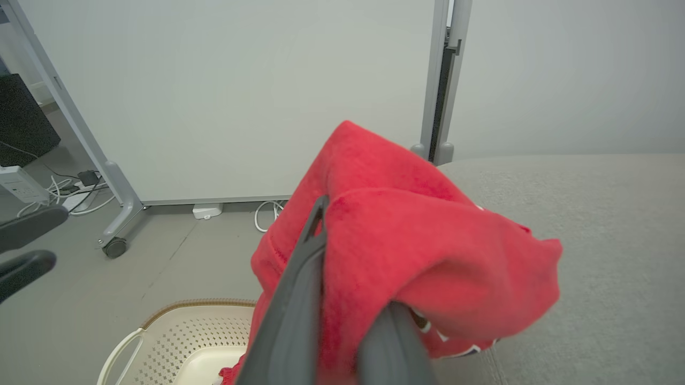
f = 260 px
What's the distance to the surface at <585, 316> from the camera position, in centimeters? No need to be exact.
21 cm
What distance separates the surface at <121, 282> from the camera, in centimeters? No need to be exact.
71 cm
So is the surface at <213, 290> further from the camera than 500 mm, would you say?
yes
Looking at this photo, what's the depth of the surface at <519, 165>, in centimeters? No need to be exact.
41 cm
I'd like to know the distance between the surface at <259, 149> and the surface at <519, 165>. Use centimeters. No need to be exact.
63 cm
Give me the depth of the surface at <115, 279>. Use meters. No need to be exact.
0.72 m
